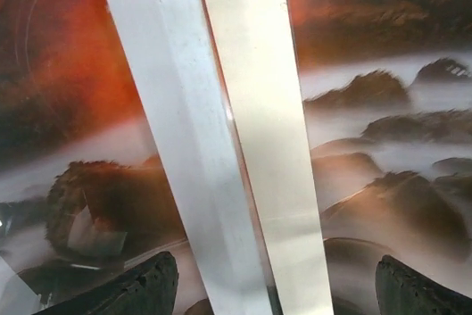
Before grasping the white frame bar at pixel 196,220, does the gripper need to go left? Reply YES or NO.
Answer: YES
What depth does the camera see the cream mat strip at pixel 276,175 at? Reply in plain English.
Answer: Measured from the camera, the cream mat strip at pixel 276,175 is 0.15 m away.
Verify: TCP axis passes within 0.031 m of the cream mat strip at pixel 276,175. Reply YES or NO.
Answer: YES
